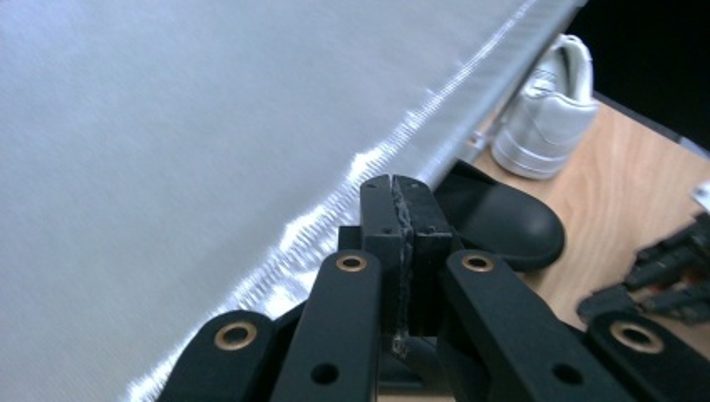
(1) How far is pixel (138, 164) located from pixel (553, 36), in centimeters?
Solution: 24.1 cm
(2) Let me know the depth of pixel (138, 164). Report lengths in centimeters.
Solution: 14.4 cm
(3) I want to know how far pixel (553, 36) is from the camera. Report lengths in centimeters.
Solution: 22.4 cm
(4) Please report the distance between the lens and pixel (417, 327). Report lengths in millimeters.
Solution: 87 mm
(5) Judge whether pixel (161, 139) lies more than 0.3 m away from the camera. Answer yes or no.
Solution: no
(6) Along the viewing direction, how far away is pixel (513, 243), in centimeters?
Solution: 31.9 cm
